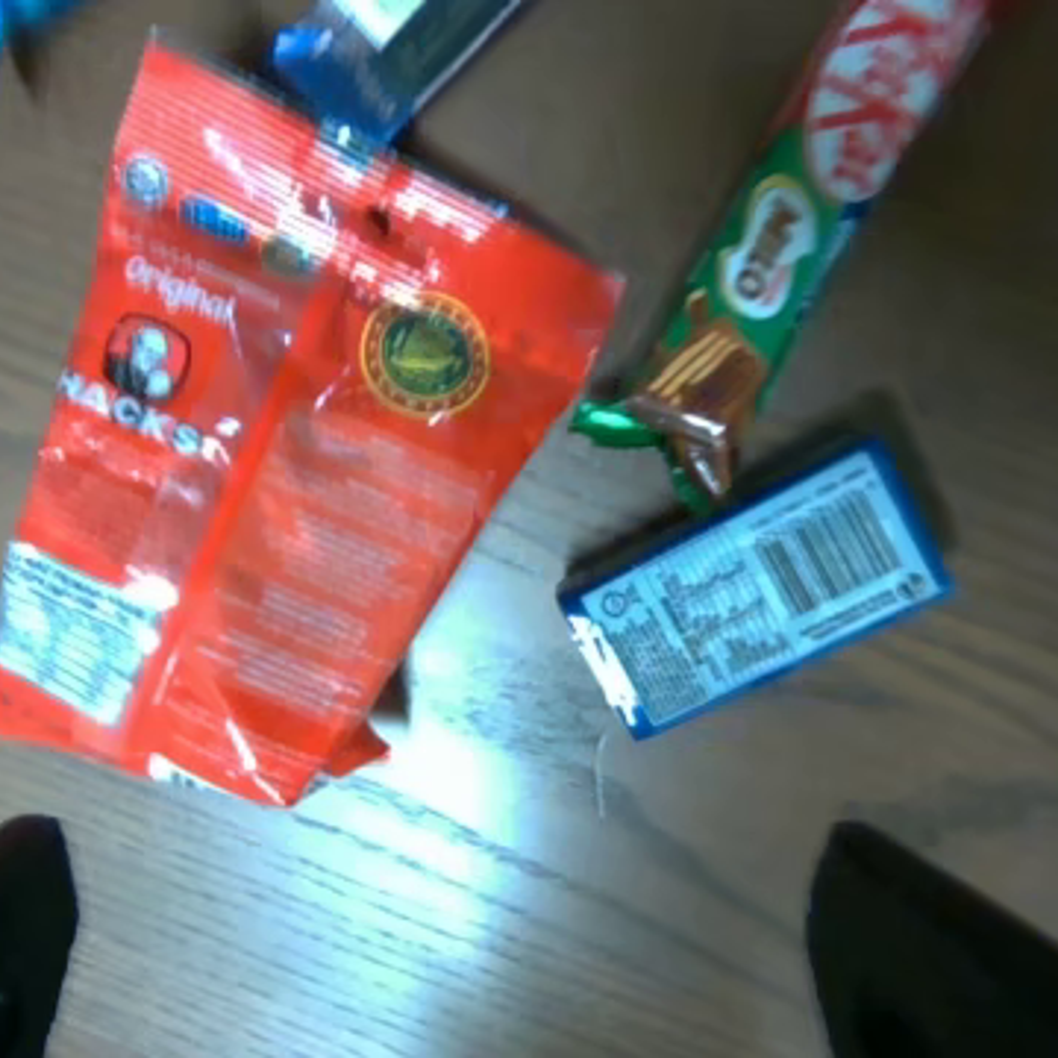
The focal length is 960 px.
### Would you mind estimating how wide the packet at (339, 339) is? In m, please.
0.097 m.

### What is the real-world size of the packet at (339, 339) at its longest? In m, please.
0.144 m.

